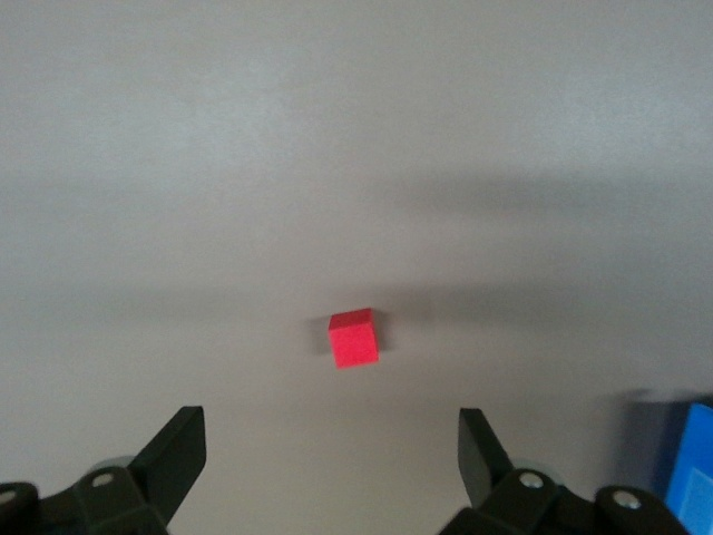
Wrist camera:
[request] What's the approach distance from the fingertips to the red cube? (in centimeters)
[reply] 16.4 centimeters
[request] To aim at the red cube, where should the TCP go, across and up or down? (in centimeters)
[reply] 0.4 centimeters right, then 0.0 centimeters up
